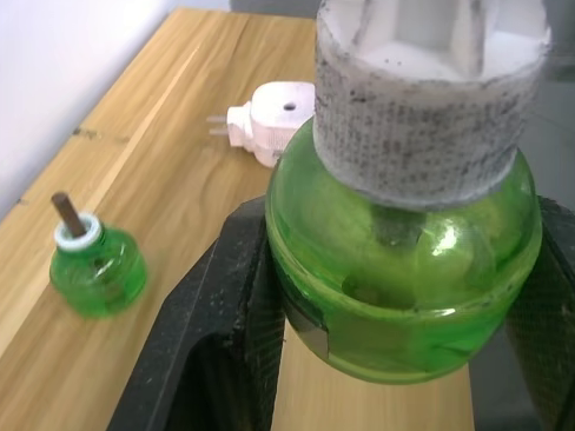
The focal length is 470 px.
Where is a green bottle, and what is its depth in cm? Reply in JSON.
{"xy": [398, 293], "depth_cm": 5.9}
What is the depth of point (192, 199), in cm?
31.6
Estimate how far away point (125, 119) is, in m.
0.378
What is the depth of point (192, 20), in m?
0.510
